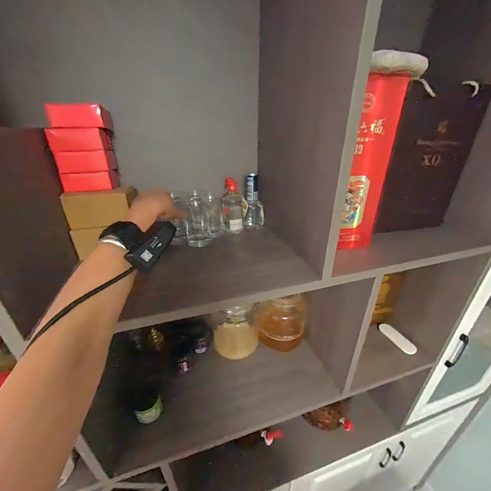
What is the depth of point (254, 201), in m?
0.541
